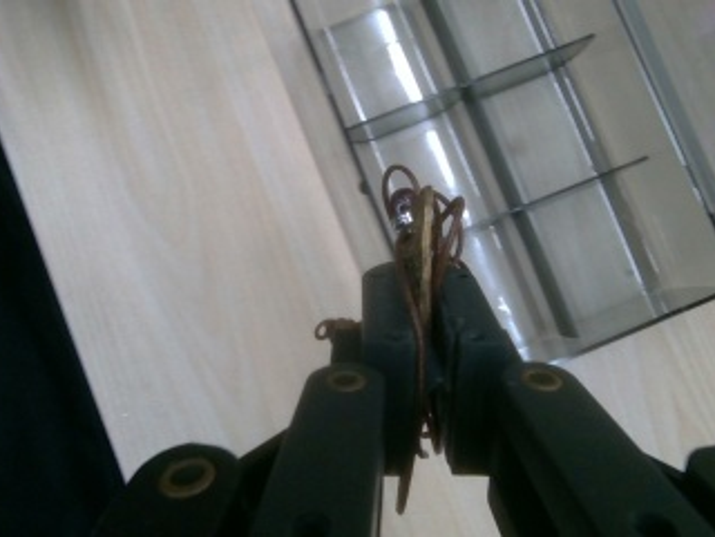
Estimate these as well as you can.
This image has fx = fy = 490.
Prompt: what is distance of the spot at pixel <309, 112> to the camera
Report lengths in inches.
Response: 9.3 in.

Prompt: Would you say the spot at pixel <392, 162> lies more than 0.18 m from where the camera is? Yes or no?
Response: Yes.

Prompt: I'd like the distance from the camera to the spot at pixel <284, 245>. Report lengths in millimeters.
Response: 232 mm.

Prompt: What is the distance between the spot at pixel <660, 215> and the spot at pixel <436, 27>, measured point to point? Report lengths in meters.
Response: 0.142 m.

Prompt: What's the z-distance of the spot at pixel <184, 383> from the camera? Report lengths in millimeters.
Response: 230 mm.

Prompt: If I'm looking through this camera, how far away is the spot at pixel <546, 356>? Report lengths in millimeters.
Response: 227 mm.

